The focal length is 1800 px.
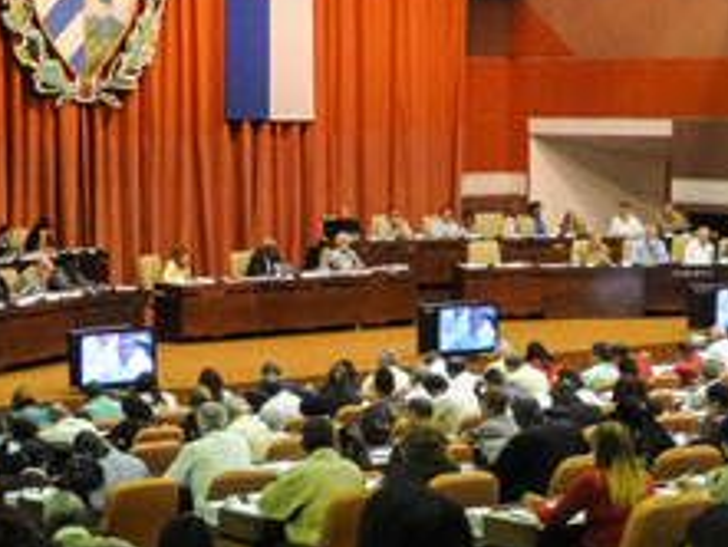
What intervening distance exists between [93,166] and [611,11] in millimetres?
6622

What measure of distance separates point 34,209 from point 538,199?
7.09m

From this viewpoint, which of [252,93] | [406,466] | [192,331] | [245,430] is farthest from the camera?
[252,93]

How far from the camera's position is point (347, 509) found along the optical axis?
6.43m

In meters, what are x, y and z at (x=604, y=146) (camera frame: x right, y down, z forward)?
(3.01, -1.59, 22.34)

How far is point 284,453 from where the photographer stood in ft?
28.7

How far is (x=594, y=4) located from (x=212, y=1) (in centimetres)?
498

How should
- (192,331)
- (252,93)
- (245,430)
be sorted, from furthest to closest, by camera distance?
(252,93) → (192,331) → (245,430)

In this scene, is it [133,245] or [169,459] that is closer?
[169,459]

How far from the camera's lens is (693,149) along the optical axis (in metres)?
20.8

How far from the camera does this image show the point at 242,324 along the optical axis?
53.8 feet

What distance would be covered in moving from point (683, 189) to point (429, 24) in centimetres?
354

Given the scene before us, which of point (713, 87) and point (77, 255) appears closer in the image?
point (77, 255)

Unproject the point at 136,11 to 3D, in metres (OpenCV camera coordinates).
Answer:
(-2.25, -2.61, 18.28)

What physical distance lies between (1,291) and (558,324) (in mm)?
5492

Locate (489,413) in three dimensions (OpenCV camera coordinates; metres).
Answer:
(0.64, 0.71, 9.08)

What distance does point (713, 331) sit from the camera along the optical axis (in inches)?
597

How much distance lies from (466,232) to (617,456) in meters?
12.6

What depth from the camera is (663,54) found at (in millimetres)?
20737

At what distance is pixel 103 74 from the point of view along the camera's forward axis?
18186mm

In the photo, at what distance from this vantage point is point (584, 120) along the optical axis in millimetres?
21653

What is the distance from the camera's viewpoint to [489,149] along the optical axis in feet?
73.8

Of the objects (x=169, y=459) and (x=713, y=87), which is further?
(x=713, y=87)
